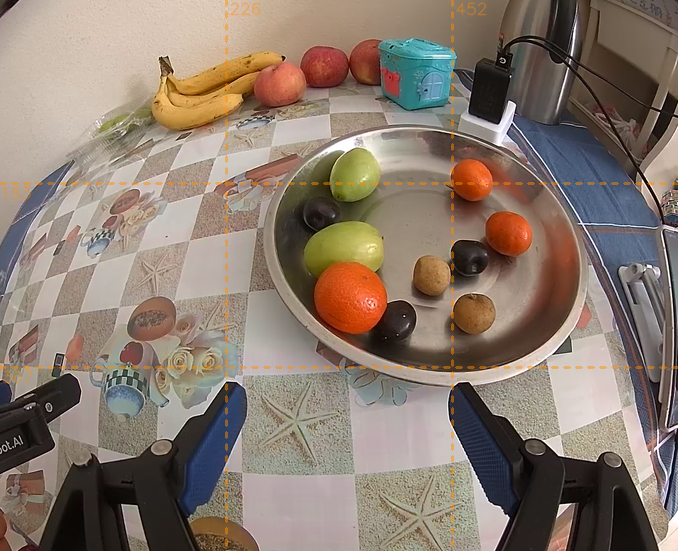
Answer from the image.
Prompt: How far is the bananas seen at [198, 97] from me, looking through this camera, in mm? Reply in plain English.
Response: The picture puts the bananas seen at [198, 97] at a depth of 381 mm.

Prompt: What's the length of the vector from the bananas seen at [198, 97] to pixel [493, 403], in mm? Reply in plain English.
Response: The distance from the bananas seen at [198, 97] to pixel [493, 403] is 533 mm.

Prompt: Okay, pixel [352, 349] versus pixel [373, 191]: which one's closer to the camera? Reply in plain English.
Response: Depth-wise, of pixel [352, 349] and pixel [373, 191], the nearer is pixel [352, 349].

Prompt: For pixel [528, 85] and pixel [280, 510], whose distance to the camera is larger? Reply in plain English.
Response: Between pixel [528, 85] and pixel [280, 510], the object deeper in the scene is pixel [528, 85].

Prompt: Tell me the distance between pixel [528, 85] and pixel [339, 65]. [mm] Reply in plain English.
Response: Between pixel [528, 85] and pixel [339, 65], the distance is 273 mm.

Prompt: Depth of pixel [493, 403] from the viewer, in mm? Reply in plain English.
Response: The camera sees pixel [493, 403] at a depth of 149 mm.

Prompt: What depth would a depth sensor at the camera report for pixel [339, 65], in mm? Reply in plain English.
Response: Relative to the camera, pixel [339, 65] sits at a depth of 362 mm.

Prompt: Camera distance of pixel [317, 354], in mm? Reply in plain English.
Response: The depth at pixel [317, 354] is 178 mm.

